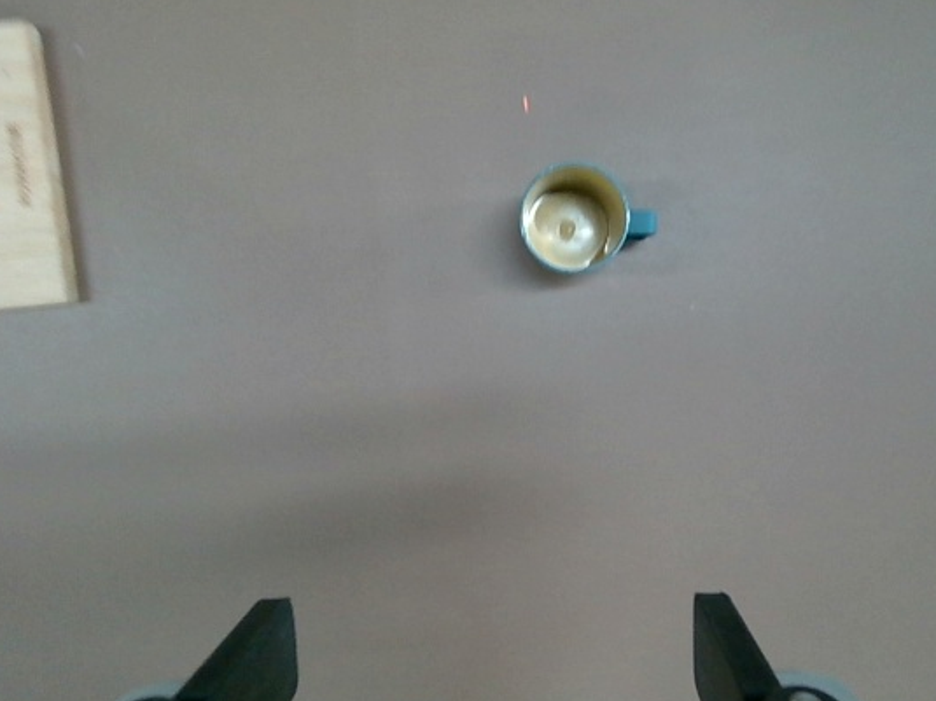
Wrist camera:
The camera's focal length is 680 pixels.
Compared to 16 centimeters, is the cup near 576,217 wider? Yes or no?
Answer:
no
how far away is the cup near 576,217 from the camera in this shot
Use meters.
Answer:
approximately 0.587 meters
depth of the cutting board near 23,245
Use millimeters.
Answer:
approximately 591 millimeters
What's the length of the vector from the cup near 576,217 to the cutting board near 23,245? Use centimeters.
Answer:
approximately 48.7 centimeters
